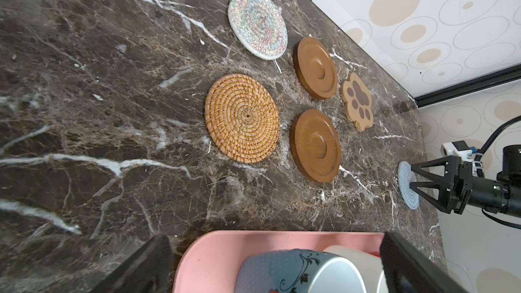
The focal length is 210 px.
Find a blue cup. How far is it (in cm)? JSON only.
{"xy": [280, 277], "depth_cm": 16.2}
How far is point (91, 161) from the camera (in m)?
0.17
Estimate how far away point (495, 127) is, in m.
0.64
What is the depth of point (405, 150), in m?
0.58
